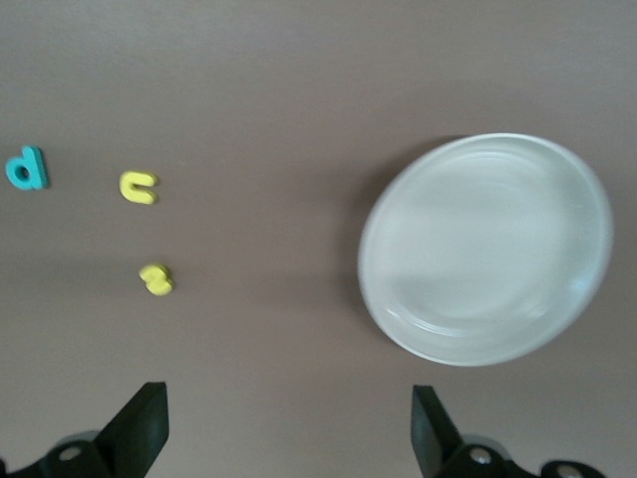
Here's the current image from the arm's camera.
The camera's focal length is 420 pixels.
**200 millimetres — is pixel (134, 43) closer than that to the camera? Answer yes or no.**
no

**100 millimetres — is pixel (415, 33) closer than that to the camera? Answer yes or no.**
no

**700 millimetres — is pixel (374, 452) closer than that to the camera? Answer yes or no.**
yes

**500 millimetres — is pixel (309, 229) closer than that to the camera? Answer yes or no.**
yes

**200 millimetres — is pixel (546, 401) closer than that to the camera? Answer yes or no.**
no

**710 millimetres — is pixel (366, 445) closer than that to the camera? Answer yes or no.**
yes

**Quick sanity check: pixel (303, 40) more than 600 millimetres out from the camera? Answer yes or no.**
no

